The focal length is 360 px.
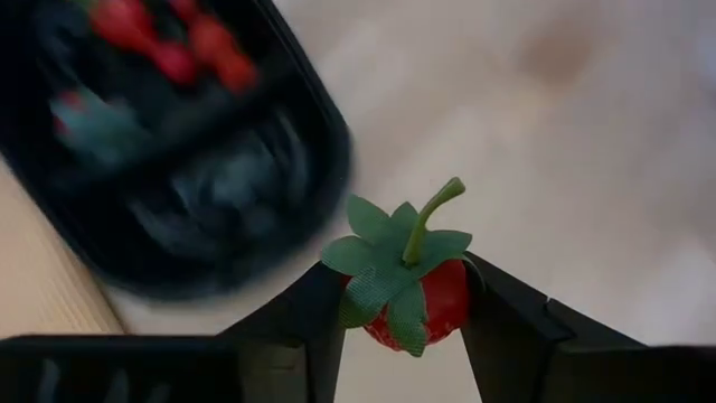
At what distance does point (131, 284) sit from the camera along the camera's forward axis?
0.591 feet

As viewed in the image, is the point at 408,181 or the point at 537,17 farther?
the point at 537,17

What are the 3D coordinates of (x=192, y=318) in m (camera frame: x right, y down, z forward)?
(-0.100, 0.067, 0.214)

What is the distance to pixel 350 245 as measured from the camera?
0.301 ft

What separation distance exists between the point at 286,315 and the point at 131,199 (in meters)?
0.18

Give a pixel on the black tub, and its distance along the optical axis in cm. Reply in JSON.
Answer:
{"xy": [168, 168], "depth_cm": 21.2}

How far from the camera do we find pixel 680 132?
28.9 cm

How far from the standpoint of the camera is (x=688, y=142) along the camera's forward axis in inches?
11.36

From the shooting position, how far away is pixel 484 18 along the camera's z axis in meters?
0.28

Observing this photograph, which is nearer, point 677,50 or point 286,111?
point 286,111

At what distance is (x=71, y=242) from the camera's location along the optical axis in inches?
7.10

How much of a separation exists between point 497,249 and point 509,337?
7.69 inches

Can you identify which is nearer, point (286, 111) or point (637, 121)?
point (286, 111)

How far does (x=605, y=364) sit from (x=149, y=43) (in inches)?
10.51

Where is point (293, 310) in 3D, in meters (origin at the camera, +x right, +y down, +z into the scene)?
(-0.013, 0.020, 0.070)

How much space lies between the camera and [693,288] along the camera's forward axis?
27.1 centimetres

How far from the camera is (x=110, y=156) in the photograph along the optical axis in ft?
0.67

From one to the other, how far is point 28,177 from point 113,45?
0.09 metres
